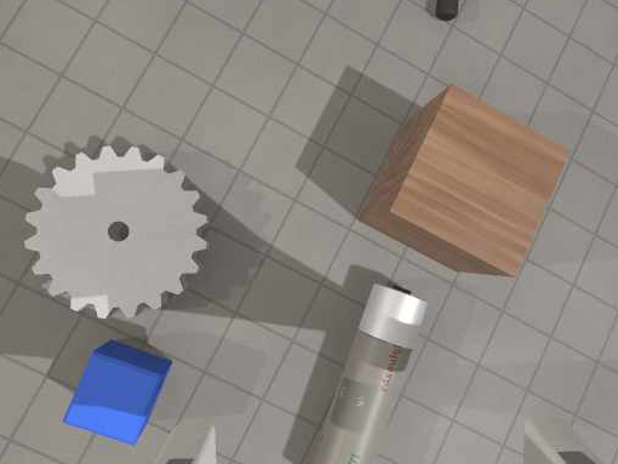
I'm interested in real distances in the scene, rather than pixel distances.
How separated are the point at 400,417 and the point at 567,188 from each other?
102mm

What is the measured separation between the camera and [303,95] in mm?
167

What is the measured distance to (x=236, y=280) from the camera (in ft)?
0.532

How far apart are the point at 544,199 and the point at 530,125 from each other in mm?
54

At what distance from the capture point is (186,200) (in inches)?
5.84

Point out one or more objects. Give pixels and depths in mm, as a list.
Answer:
- battery (365, 396): 148 mm
- cube (118, 391): 138 mm
- block (465, 185): 132 mm
- gear (96, 225): 145 mm

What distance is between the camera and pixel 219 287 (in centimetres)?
16.1

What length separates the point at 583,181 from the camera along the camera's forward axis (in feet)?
0.586

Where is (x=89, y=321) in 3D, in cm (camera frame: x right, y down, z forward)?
(-6.8, 2.8, 15.6)

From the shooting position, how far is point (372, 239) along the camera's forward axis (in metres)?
0.168

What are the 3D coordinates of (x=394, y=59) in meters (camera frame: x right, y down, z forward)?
(0.030, -0.061, 0.171)

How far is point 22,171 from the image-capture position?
0.510 ft

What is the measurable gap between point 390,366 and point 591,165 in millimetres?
108

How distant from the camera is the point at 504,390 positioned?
0.563ft
